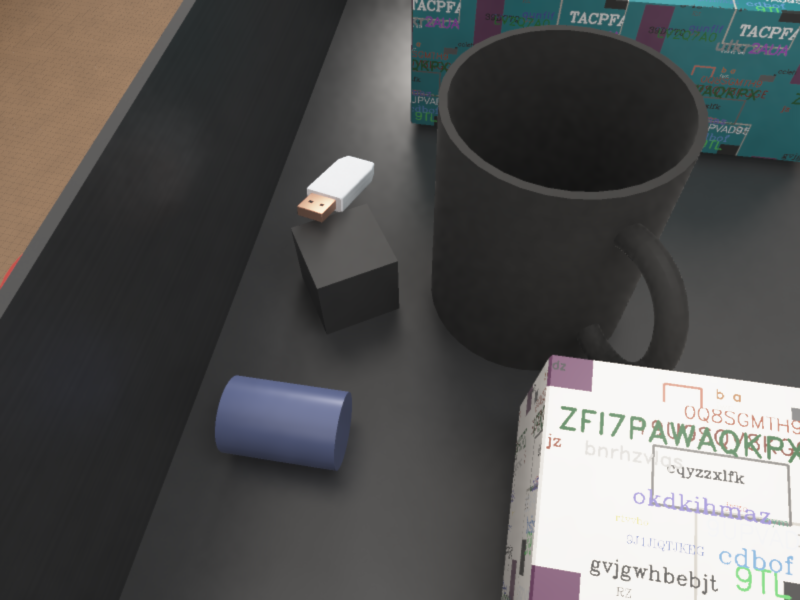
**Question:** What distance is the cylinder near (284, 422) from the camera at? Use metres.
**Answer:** 0.230 metres

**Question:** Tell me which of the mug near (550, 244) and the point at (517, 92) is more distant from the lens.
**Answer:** The point at (517, 92)

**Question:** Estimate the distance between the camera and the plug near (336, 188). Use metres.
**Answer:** 0.278 metres

